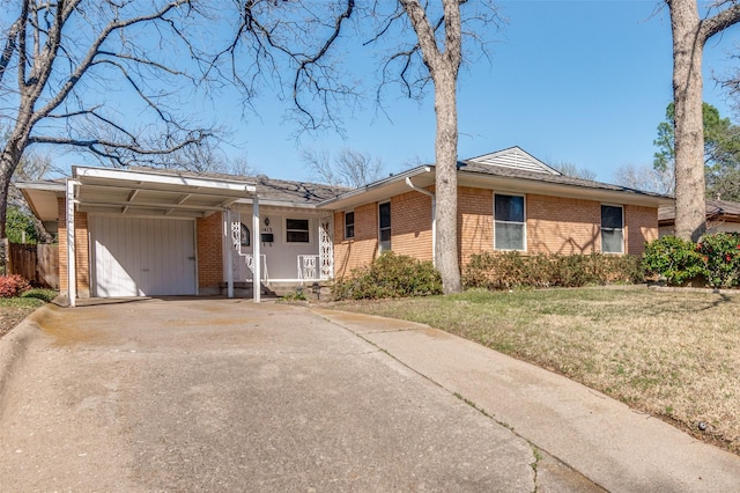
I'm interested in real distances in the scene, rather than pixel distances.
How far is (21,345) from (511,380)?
481 centimetres

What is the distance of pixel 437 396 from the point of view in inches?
156

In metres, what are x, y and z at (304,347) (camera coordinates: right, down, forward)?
(-0.72, 1.12, 5.28)

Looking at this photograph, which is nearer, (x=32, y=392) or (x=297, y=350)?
(x=32, y=392)

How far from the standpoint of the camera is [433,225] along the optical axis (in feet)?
39.3

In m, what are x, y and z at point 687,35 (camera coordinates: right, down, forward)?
(7.76, -5.16, 11.69)

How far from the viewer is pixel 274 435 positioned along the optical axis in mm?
3184

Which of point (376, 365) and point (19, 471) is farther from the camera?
point (376, 365)

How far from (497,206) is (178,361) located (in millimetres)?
9980

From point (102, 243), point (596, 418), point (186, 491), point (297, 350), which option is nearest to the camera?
point (186, 491)

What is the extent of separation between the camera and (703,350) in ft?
15.9

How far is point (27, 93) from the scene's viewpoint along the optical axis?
12070 millimetres

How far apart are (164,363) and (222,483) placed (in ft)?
7.18

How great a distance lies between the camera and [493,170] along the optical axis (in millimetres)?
13211

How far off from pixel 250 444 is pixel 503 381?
236 cm

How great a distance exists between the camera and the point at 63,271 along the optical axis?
1212 centimetres

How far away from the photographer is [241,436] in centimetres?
315

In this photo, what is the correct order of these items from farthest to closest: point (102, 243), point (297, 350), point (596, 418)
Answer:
1. point (102, 243)
2. point (297, 350)
3. point (596, 418)

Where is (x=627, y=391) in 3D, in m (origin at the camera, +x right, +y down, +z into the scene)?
(2.18, 1.23, 4.05)

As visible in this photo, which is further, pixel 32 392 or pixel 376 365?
pixel 376 365

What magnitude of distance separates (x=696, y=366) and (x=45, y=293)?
13.3 m

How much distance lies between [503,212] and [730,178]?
2831cm

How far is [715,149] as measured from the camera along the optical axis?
30812 millimetres
